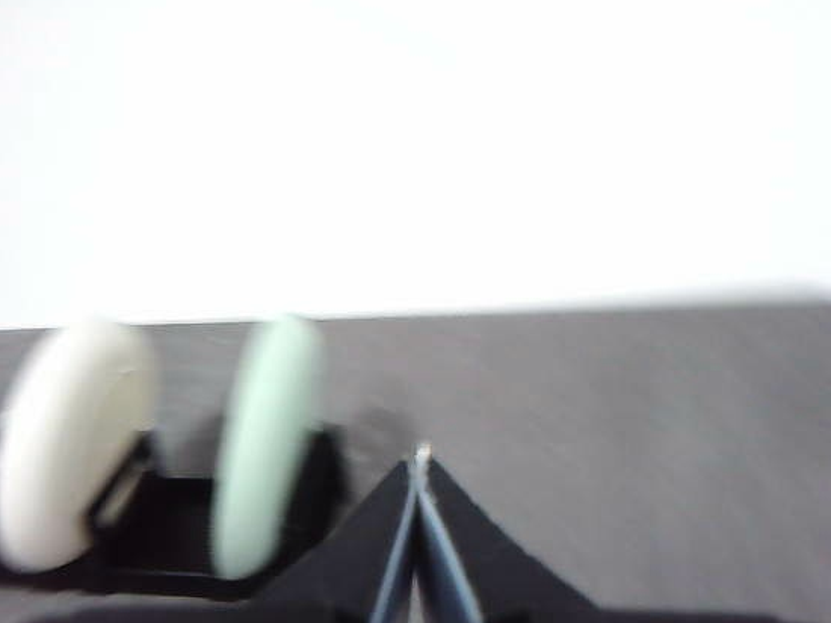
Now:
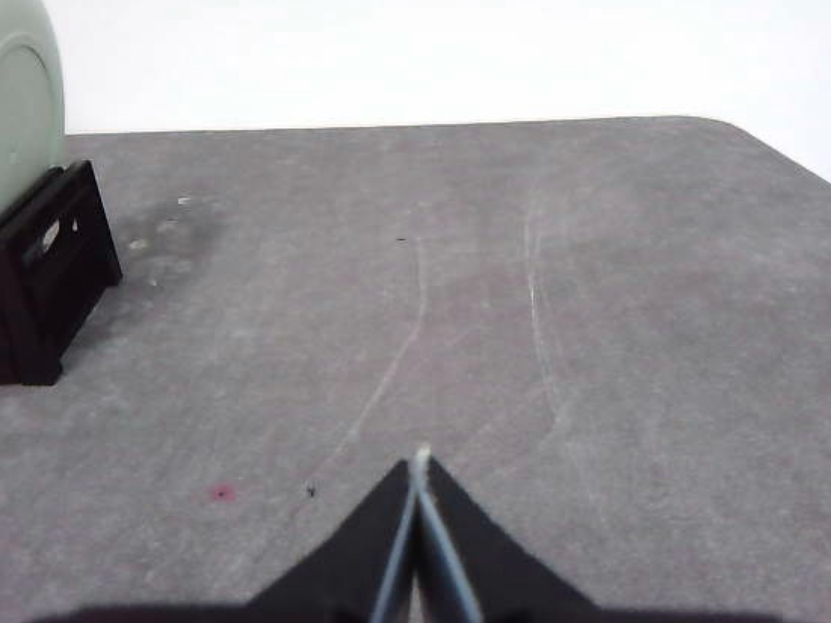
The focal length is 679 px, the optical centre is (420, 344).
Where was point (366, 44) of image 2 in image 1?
[525, 247]
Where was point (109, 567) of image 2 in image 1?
out of view
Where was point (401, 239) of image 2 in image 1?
[555, 456]
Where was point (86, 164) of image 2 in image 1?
[330, 421]
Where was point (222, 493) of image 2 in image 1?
out of view
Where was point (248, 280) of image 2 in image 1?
hidden
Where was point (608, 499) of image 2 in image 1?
out of view
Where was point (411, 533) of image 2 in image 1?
on the gripper
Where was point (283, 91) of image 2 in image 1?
[454, 281]
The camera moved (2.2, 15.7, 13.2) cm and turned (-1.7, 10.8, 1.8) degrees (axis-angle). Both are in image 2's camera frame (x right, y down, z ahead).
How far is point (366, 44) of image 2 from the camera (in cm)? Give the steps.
In image 1: (525, 247)
Lens distortion: small
With the camera's turn undone = (525, 247) rotated by (1.7, -10.8, -1.8) degrees = (393, 226)
Parallax in y = 226 - 44 = 182 px
Pixels from centre = 226 - 344 = -118 px
Depth = (focal length · move down - pixels from centre · move ahead) / parallax = (679 · 15.7 - (-118) · 13.2) / 182 = (10660.3 - (-1557.6)) / 182 = 12217.9 / 182 = 67.1 cm
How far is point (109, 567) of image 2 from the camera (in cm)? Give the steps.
In image 1: out of view, so can't triangulate
Depth ≈ 25.7 cm
